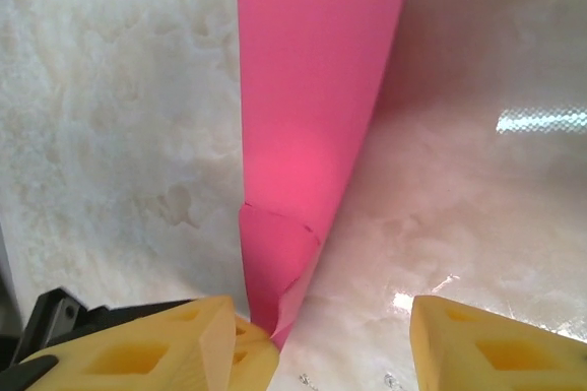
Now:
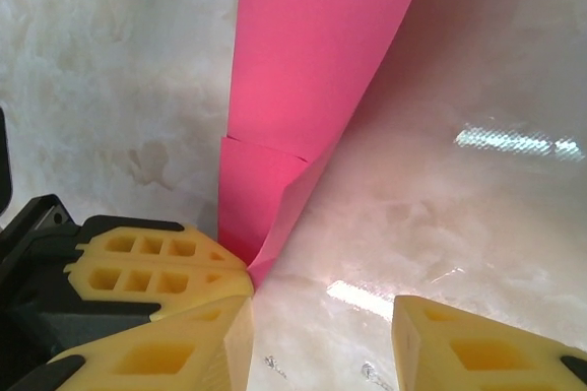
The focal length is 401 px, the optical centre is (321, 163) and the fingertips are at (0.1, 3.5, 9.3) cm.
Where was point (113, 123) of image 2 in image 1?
[141, 172]
